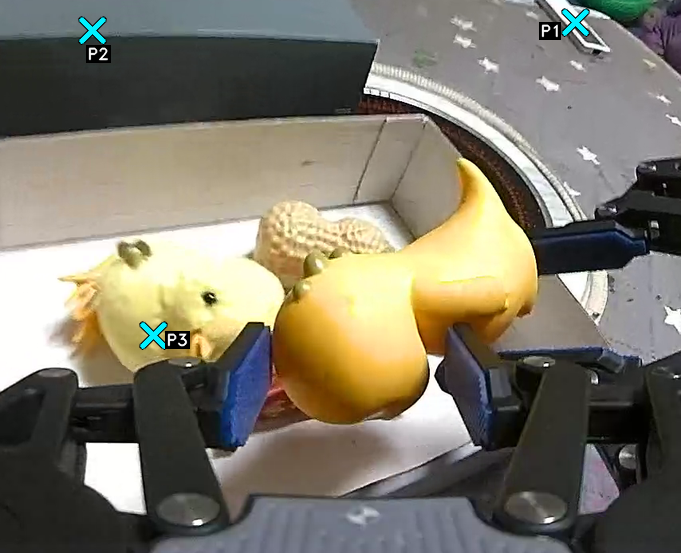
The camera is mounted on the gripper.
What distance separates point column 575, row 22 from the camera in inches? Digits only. 27.9
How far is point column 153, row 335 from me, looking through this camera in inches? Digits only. 8.6
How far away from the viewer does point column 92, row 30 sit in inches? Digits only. 11.9
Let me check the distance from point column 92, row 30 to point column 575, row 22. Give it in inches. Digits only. 25.6
